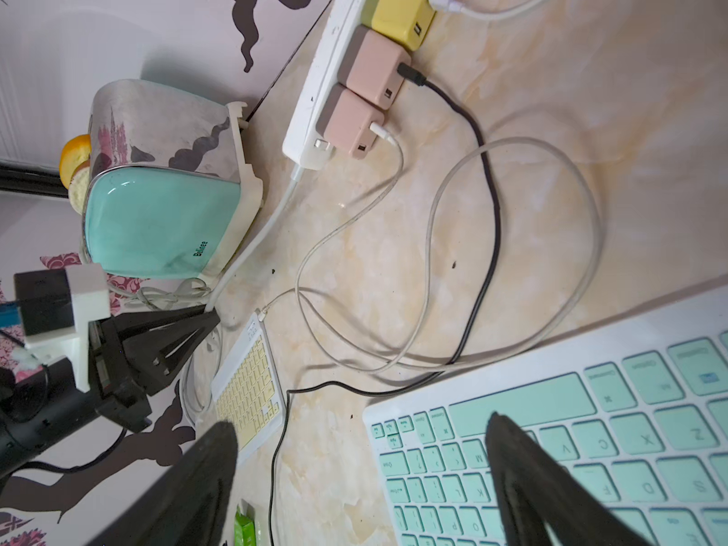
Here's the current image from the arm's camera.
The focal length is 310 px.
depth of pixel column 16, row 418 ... 23.8cm.
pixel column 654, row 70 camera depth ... 14.4cm.
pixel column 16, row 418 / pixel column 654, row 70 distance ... 46.5cm.
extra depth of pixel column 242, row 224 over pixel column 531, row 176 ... 25.8cm.
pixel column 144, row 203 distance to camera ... 36.5cm.
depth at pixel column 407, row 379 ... 24.8cm.
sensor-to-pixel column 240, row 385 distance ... 48.6cm.
